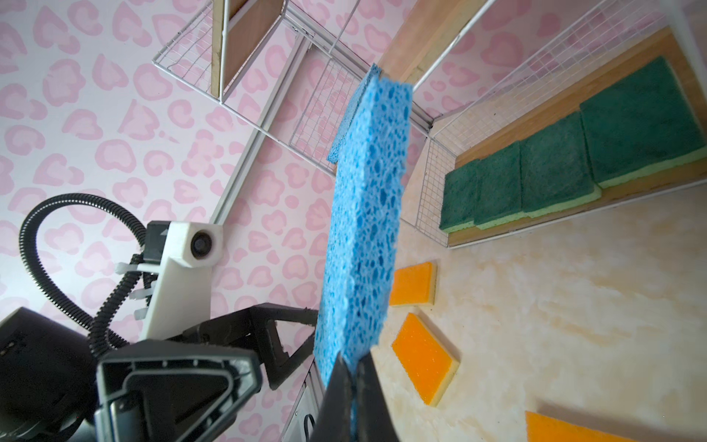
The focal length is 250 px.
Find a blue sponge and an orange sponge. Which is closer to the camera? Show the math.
Blue sponge: at (371, 164), depth ≈ 8.4 cm
Orange sponge: at (428, 362), depth ≈ 36.4 cm
Compare the depths: 8.4 < 36.4
Closer: blue sponge
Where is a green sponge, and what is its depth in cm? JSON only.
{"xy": [556, 172], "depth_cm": 29.6}
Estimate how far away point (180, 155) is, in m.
0.577
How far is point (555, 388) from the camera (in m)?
0.243
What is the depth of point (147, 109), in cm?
54.8
